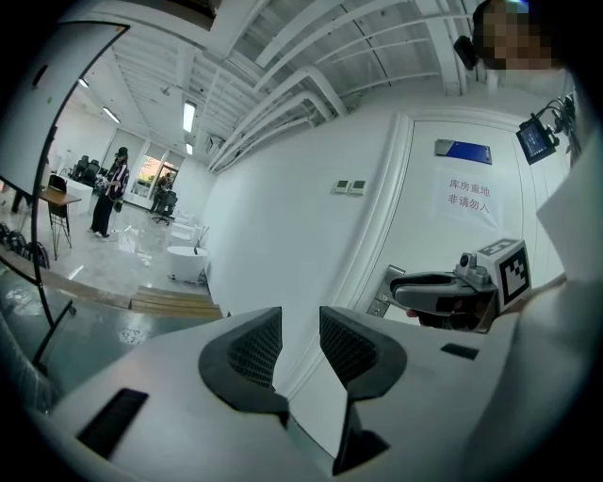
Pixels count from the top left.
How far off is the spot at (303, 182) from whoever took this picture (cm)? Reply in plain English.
The distance from the camera to the spot at (303, 182) is 108.4 cm.
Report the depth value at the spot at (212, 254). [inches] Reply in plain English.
The spot at (212, 254) lies at roughly 92.0 in from the camera.
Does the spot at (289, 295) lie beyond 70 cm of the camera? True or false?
True
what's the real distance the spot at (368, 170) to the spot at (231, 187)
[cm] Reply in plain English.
Measured in 3D, the distance from the spot at (368, 170) to the spot at (231, 187) is 279.8 cm.
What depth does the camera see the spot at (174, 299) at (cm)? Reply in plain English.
Along the camera's viewing axis, the spot at (174, 299) is 131.6 cm out.
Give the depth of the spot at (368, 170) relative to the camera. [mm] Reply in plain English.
Looking through the camera, the spot at (368, 170) is about 713 mm away.
